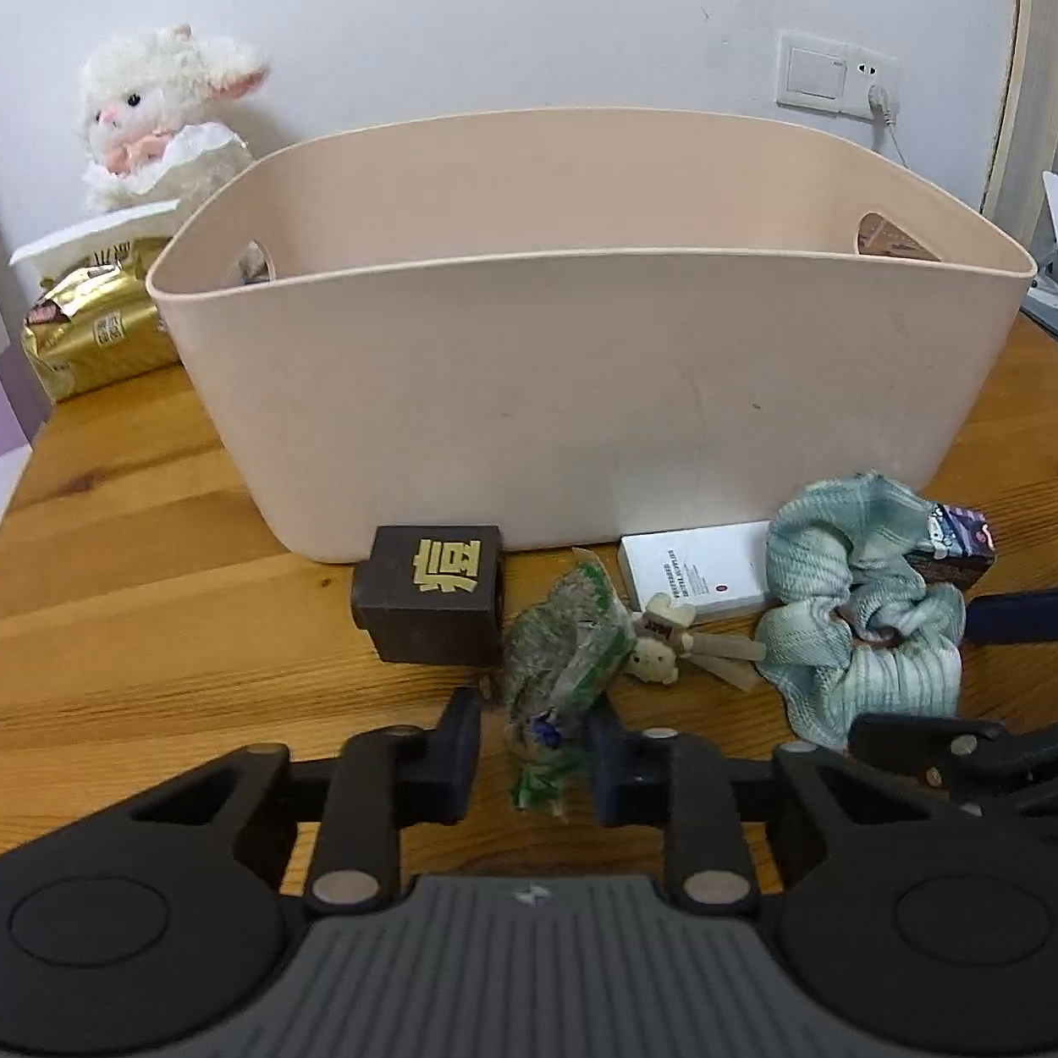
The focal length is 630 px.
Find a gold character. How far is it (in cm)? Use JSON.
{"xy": [447, 566], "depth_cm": 18.3}
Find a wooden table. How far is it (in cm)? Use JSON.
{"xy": [135, 610], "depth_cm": 21.4}
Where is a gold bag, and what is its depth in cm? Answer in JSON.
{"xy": [101, 331], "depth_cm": 29.8}
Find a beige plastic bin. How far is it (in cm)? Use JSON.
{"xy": [592, 356], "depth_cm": 14.8}
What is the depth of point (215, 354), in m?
0.141
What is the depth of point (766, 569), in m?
0.200
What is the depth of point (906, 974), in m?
0.041
